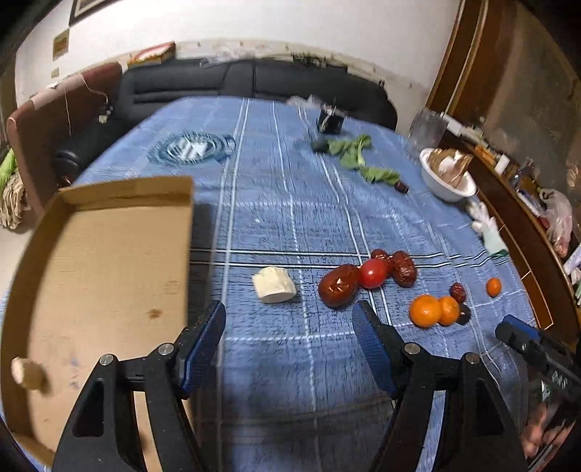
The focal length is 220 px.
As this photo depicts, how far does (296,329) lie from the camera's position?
6.99 inches

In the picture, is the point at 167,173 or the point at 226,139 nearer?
the point at 167,173

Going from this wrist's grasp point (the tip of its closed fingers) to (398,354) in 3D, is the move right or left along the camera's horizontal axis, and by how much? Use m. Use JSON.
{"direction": "right", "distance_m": 0.041}

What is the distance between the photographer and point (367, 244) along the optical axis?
0.26 meters

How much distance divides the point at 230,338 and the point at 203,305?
36mm

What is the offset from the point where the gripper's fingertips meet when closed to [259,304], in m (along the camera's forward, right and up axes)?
(0.055, -0.025, -0.017)

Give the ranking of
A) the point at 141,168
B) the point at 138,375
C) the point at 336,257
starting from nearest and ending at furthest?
the point at 138,375, the point at 336,257, the point at 141,168

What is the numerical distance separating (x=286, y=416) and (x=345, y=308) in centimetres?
11.2

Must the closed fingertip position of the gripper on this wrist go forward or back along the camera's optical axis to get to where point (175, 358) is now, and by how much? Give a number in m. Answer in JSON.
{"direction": "back", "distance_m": 0.064}

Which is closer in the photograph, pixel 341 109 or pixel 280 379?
pixel 280 379

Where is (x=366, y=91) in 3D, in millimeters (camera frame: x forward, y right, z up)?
(1043, 461, 911)

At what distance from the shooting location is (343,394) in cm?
14.5

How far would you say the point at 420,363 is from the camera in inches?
2.43

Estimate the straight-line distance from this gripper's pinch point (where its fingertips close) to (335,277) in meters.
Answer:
0.07

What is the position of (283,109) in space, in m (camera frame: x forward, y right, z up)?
(0.532, -0.017, 0.369)

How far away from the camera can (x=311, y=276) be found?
215mm

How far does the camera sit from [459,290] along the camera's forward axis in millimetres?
221

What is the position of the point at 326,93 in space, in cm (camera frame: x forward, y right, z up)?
(105.8, 21.5, 86.5)

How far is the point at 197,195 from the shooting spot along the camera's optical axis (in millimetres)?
257

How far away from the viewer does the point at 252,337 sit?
16.6 centimetres

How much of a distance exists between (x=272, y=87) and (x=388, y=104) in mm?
705

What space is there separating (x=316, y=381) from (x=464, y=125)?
135.1 cm

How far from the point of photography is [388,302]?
210 millimetres

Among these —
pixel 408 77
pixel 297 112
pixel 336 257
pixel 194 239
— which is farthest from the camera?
pixel 408 77

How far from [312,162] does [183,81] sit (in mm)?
1208

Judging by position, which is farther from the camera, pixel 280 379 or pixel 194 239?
pixel 194 239

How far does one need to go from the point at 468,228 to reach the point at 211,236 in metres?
0.44
